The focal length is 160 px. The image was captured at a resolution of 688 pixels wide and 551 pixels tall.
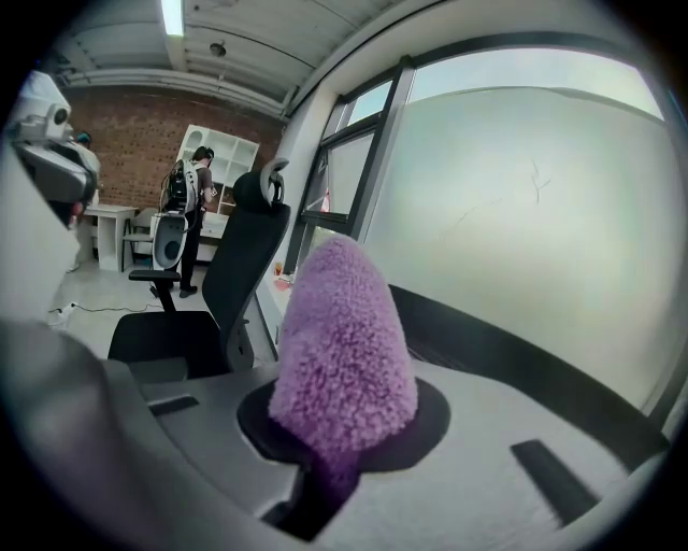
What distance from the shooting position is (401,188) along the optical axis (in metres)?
0.846

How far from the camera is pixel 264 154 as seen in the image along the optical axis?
2107 millimetres

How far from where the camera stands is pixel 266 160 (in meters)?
2.156

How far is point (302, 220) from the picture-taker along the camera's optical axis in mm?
1683

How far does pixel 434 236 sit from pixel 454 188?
242 mm

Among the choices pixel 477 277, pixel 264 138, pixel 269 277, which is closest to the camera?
pixel 477 277

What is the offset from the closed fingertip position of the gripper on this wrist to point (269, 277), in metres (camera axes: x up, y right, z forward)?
(-0.037, -0.850, 1.581)

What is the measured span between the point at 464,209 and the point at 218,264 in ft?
3.425

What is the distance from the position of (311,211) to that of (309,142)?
817 millimetres

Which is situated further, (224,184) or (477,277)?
(224,184)

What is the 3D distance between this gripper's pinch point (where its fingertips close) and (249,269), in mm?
388

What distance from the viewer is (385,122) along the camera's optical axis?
82.7 centimetres

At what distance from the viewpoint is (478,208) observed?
53.0 centimetres

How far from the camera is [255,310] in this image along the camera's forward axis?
1.427 meters

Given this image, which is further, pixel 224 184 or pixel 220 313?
pixel 224 184

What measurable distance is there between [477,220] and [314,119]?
1.918 meters

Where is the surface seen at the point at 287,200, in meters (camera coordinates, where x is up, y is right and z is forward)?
(0.733, -0.631, 1.598)

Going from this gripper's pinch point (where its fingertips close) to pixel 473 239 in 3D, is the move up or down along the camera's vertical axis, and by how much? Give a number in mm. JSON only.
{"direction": "up", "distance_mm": 173}

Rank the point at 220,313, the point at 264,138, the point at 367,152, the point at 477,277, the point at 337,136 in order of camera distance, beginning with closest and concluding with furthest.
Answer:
the point at 220,313
the point at 477,277
the point at 367,152
the point at 337,136
the point at 264,138

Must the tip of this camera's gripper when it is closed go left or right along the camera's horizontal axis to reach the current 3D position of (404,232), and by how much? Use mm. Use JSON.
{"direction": "right", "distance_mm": 314}

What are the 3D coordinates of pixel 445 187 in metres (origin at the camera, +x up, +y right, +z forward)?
(0.384, 0.468, 0.646)

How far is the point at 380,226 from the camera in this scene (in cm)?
94.8

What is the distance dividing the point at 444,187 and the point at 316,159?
1483 mm

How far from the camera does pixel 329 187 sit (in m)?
1.612

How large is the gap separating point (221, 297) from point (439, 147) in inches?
46.42

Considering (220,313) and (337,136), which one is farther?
(337,136)

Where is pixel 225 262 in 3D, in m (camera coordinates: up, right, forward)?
(0.026, -0.446, 0.511)
